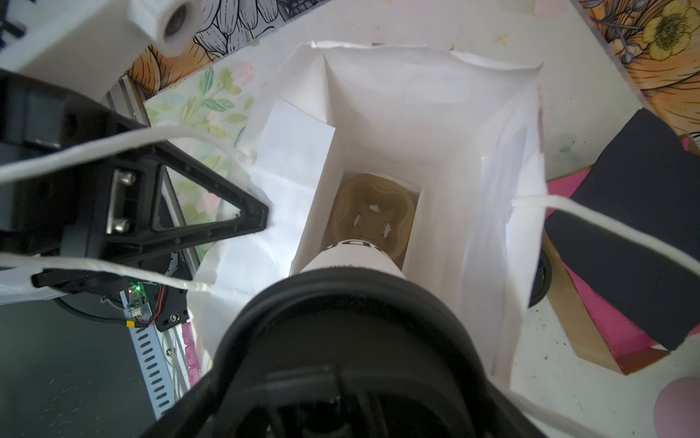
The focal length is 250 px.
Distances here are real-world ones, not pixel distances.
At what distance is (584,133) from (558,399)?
35.3 centimetres

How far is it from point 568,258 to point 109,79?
1.473 ft

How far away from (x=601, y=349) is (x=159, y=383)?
583 millimetres

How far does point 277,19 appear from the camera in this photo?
0.43 meters

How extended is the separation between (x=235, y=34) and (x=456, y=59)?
0.47 m

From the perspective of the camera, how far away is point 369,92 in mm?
166

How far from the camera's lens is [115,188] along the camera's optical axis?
113 mm

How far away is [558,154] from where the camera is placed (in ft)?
1.18

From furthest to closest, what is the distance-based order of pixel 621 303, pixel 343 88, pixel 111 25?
pixel 621 303
pixel 343 88
pixel 111 25

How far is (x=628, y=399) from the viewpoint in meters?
0.32

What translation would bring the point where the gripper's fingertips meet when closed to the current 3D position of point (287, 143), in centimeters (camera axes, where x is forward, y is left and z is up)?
(6.1, 3.6, 10.1)

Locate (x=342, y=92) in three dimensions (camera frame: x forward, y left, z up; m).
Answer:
(0.172, 0.001, 0.090)

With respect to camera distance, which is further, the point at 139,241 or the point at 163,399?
the point at 163,399

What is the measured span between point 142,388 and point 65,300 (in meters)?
0.18

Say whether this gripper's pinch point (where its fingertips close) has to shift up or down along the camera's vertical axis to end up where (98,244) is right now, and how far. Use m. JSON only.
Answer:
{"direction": "up", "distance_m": 0.044}

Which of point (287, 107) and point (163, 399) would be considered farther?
point (163, 399)

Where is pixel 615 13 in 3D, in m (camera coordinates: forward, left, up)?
(0.369, -0.408, 0.303)

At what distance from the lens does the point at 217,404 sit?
75 millimetres

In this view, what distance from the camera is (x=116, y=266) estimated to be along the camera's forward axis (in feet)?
0.39

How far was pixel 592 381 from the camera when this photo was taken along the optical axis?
0.33 metres

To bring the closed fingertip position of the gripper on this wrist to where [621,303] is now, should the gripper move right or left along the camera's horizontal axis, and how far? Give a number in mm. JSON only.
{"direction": "right", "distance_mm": 334}

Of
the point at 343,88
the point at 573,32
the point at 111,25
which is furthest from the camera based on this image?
the point at 573,32

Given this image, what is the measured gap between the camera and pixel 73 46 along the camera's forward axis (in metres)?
0.11

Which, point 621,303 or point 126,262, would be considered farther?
point 621,303

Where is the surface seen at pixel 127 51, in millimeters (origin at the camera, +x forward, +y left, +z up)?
(125, 111, 85)

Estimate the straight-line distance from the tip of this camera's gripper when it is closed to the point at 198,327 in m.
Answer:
0.10

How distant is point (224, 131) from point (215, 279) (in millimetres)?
331
